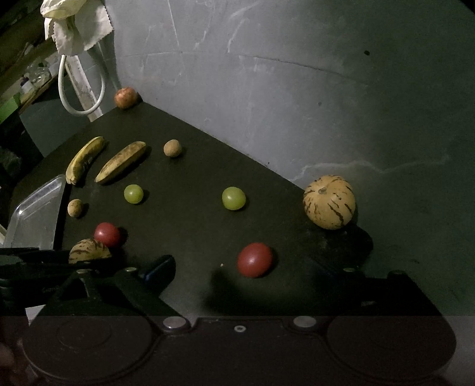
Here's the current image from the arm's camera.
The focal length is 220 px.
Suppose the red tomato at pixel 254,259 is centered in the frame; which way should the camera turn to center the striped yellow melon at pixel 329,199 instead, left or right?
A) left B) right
B)
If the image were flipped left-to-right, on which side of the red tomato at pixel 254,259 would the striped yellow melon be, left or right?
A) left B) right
A)
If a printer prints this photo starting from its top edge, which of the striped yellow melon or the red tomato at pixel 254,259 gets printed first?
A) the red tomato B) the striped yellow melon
B)
